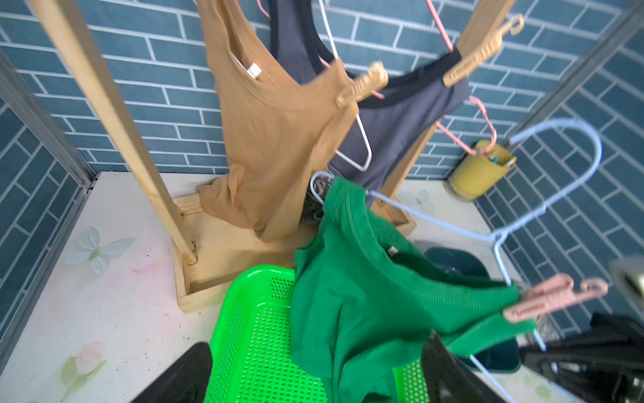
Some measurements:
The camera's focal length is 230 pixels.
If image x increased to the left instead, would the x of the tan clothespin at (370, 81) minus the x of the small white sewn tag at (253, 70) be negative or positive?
Negative.
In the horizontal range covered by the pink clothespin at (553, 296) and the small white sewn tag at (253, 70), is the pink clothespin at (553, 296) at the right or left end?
Right.
